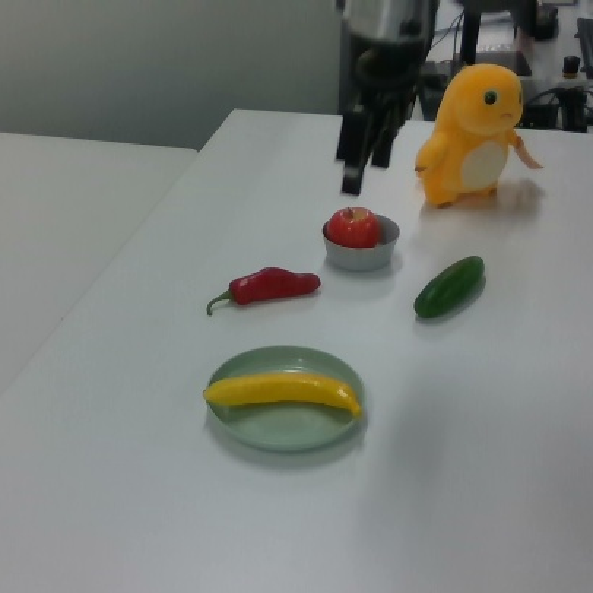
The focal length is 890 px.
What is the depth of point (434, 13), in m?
0.89
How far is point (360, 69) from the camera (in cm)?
93.1
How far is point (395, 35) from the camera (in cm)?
88.9
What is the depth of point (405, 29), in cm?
88.6
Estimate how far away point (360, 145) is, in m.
0.93
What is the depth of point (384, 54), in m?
0.91
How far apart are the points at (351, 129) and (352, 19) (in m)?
0.11
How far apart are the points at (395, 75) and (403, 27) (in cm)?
5.1
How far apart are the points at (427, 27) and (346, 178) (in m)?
0.17
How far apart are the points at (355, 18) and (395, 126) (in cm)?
15.0
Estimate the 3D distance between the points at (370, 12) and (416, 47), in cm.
6.3
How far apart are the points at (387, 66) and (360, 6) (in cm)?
6.6
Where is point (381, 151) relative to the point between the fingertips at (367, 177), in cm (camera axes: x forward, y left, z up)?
2.1, -2.2, 3.5
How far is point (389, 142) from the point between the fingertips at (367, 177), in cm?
5.2
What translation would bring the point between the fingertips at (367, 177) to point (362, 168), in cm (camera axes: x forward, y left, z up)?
-5.7, 1.7, -0.2
